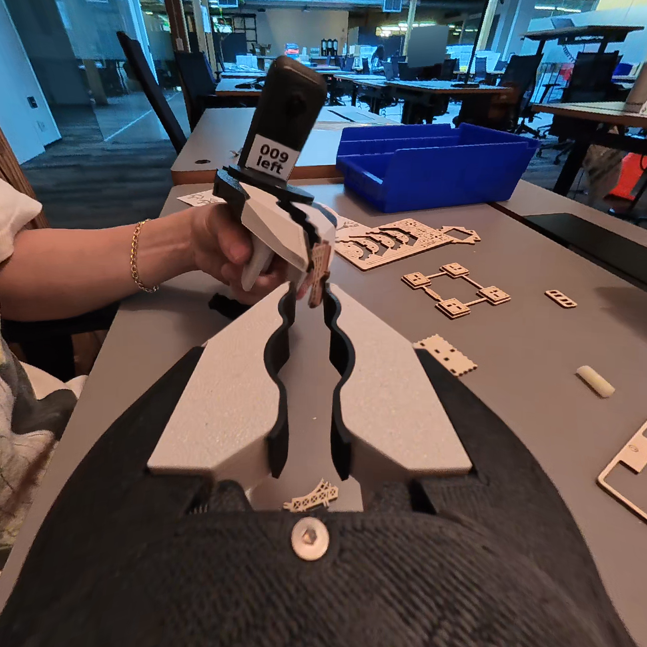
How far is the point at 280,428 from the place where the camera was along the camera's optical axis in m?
0.071

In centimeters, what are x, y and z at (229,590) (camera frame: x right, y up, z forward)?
(-1.3, -3.7, 4.5)

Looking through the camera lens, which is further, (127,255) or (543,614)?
(127,255)

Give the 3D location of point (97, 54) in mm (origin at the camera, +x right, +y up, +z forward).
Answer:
(-3143, 3744, 4219)

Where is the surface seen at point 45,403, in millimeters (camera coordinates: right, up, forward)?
(-233, -67, 262)

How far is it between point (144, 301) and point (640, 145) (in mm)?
2154

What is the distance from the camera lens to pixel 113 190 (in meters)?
2.818

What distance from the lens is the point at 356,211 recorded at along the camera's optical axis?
552mm

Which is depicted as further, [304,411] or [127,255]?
[127,255]

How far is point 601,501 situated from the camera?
20.1 cm

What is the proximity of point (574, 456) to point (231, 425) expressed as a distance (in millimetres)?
248

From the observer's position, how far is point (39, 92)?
362.9 cm

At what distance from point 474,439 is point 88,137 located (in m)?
6.104

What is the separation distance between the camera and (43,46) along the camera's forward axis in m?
3.664

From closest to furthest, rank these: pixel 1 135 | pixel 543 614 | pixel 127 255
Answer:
pixel 543 614
pixel 127 255
pixel 1 135

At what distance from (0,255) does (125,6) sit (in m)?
6.754

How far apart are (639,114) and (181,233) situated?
2.105 m

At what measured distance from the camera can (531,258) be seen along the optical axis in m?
0.438

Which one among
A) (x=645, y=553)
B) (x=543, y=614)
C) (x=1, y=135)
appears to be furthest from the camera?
(x=1, y=135)

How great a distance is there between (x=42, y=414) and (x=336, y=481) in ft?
0.747

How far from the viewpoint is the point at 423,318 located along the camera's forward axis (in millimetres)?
329

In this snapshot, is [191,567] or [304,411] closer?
[191,567]

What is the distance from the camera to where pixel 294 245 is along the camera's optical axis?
164 mm
